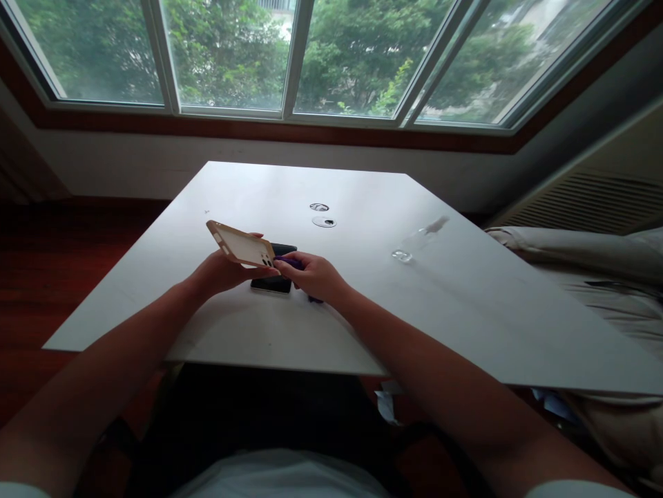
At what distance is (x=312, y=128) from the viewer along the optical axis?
1.487 meters

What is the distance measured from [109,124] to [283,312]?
1.851 m

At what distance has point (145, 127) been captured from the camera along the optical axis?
1053mm

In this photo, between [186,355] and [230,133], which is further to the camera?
[230,133]

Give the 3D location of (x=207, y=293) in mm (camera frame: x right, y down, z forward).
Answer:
(-172, 86, 270)

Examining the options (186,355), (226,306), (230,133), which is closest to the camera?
(186,355)

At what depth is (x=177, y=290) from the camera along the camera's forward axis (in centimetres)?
25.4

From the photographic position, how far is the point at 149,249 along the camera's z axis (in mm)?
375

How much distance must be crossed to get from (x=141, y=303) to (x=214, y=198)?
471mm

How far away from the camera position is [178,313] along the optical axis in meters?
0.243

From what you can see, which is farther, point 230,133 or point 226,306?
point 230,133

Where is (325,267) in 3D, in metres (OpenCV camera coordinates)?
(-0.012, 0.038, 0.349)

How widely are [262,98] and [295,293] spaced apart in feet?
32.831

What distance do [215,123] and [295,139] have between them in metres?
0.572

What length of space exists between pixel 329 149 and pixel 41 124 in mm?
1944

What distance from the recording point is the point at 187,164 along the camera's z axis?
1.451 m

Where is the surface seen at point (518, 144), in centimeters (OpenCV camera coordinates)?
(125.2, -99.4, 207.5)

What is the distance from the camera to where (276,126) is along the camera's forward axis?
1.368 metres

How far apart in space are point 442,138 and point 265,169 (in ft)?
4.962

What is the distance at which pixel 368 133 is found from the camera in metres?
1.618

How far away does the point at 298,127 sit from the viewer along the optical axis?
1.437 m

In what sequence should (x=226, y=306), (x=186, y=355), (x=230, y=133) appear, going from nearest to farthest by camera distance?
(x=186, y=355), (x=226, y=306), (x=230, y=133)
